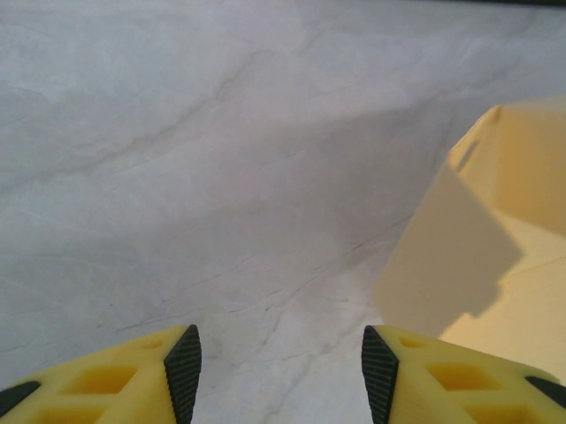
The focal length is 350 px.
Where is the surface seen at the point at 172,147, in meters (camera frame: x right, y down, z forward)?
(-0.072, -0.045, 0.237)

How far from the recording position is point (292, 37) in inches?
11.97

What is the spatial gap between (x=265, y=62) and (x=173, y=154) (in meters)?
0.116

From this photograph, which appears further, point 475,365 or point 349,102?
point 349,102

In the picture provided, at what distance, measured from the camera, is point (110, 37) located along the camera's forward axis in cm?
26.7

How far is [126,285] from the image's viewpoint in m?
0.195

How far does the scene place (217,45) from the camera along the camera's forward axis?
284mm

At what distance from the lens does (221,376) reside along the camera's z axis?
0.605 ft

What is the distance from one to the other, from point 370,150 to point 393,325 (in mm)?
131

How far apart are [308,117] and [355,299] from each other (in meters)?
0.142

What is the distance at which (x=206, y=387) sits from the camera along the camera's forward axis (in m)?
0.181

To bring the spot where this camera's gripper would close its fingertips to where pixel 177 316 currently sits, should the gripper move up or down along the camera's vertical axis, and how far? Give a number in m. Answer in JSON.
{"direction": "down", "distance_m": 0.023}

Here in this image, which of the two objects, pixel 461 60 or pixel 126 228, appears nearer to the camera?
pixel 126 228

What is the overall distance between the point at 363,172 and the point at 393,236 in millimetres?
52

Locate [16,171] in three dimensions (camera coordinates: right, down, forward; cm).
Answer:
(-16.0, -2.5, 21.0)

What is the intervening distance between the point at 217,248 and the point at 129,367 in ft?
0.476

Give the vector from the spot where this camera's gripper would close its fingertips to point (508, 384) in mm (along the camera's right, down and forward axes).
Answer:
(39, -5, -33)

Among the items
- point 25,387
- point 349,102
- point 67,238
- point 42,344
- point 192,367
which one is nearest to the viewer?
point 25,387

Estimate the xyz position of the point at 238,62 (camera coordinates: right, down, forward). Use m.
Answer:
(-0.032, -0.122, 0.280)

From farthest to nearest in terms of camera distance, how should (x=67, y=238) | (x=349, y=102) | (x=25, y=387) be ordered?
(x=349, y=102) → (x=67, y=238) → (x=25, y=387)

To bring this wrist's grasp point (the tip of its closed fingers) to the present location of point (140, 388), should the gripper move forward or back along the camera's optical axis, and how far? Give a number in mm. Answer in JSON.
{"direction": "back", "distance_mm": 33}

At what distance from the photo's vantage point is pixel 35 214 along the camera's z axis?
0.202 m

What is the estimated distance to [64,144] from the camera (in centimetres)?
22.3

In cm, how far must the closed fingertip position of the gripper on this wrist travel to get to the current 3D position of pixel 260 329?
11.1

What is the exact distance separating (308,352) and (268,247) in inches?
2.59

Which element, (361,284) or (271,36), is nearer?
(361,284)

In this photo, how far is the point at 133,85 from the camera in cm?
25.2
